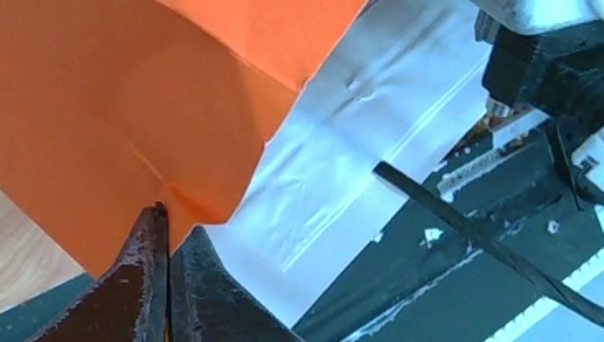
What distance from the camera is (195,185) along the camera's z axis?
4.74 inches

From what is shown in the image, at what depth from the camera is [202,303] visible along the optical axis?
9.3cm

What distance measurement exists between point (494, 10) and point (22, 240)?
257 mm

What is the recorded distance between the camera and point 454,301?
18.47 inches

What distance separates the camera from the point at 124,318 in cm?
8.6

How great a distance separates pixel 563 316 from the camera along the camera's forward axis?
53.1 centimetres

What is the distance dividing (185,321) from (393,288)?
363 mm

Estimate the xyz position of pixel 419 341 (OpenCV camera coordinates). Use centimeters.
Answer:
(6.8, 10.1, 45.1)

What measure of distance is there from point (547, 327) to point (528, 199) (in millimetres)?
88

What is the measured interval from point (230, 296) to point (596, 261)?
0.509m

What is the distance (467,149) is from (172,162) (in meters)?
0.388

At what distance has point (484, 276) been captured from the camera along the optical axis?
486 mm

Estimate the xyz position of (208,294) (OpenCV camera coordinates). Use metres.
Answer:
(-0.013, 0.017, 0.096)

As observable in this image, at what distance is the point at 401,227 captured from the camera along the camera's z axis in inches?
17.68

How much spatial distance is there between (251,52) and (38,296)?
0.268 meters

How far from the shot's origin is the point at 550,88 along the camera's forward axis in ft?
0.402

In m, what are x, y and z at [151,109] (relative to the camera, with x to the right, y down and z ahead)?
(-0.025, -0.010, 0.113)

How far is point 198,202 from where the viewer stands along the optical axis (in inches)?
4.84
